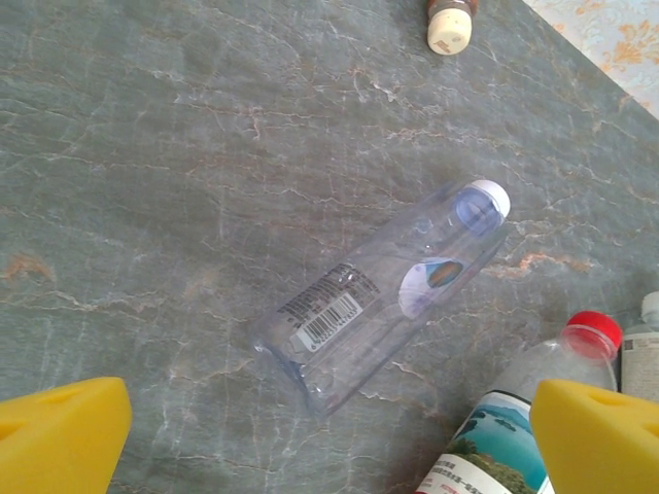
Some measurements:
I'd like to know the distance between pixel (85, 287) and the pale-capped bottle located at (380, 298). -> ~13.6 cm.
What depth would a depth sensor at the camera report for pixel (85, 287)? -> ~18.5 cm.
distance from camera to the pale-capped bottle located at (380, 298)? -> ~18.5 cm.
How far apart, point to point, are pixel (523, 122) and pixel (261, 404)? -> ~31.8 cm.
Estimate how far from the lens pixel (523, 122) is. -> ~35.4 cm.
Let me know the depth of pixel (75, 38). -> ~21.2 cm.
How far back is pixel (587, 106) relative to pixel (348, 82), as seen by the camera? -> ~12.3 cm.
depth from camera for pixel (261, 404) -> ~20.4 cm.
